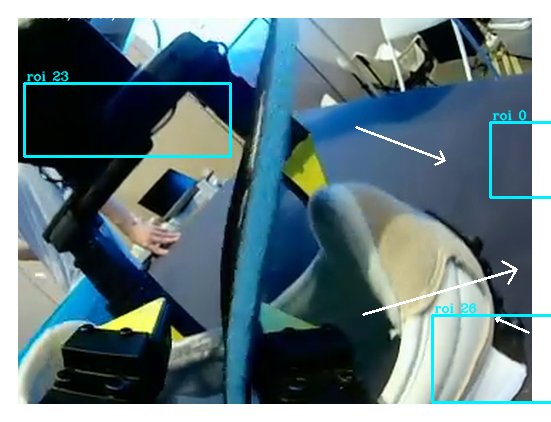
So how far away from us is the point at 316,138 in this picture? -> 57.4 centimeters.
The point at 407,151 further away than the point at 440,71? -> Nope.
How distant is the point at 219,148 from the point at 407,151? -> 197.4 centimeters.
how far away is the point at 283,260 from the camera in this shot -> 34.1 centimeters.
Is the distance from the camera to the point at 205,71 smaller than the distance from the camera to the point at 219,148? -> Yep.
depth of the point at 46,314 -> 176.0 centimeters.
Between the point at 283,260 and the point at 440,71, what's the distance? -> 240.6 centimeters.
